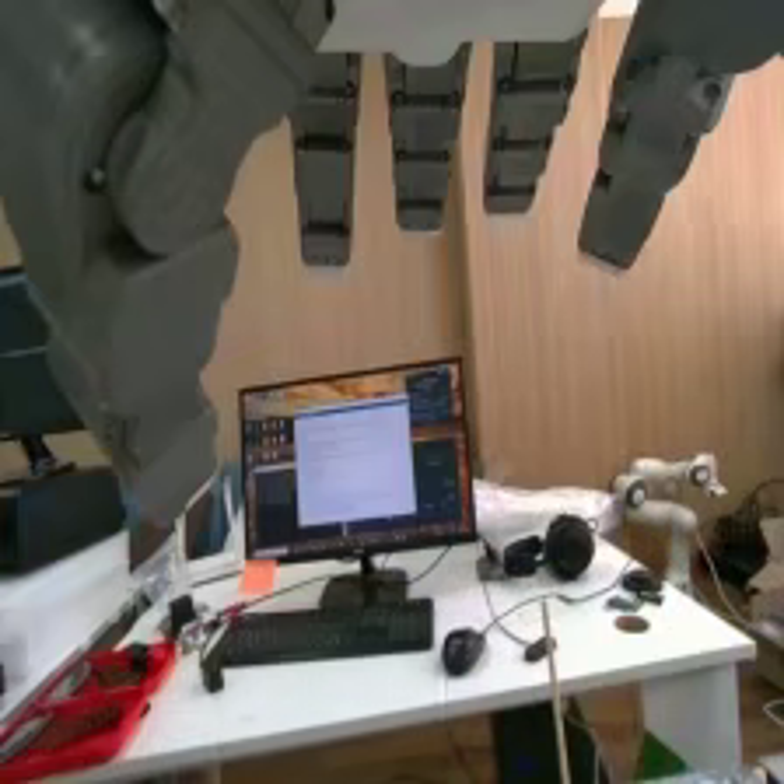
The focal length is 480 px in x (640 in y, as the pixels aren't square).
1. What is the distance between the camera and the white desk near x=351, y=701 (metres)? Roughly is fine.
approx. 0.76 metres
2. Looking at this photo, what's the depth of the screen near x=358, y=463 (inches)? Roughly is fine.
approx. 43 inches
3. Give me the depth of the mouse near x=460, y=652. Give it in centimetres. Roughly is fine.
approx. 79 centimetres
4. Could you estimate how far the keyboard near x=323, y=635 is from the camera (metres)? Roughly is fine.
approx. 0.92 metres
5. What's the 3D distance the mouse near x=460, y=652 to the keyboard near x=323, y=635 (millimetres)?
approx. 282 millimetres
